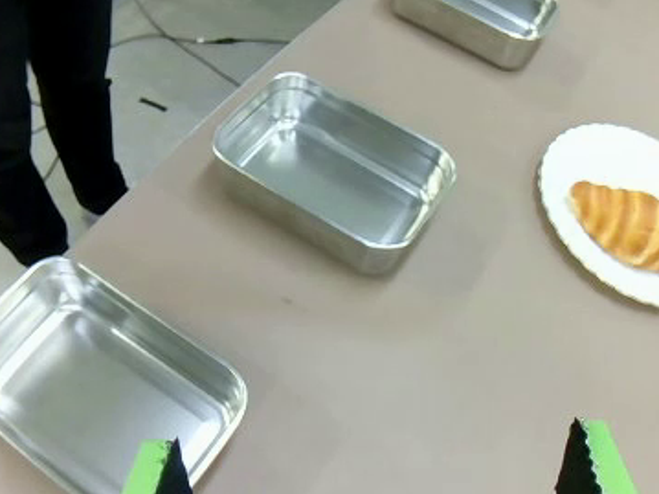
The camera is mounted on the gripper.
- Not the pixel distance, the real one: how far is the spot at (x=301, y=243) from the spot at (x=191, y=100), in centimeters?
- 143.1 cm
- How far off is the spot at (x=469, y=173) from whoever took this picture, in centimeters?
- 62.4 cm
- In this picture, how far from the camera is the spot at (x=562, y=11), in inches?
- 32.4 in
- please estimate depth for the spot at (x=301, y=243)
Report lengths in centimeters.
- 54.9 cm
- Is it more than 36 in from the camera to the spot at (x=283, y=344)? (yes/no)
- No
